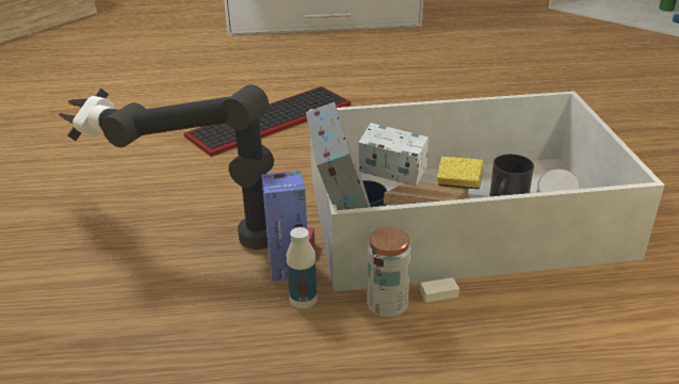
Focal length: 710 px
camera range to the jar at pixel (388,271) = 1.2 m.
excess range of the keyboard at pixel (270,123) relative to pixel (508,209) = 0.6 m.
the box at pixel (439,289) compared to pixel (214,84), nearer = The box at pixel (439,289).
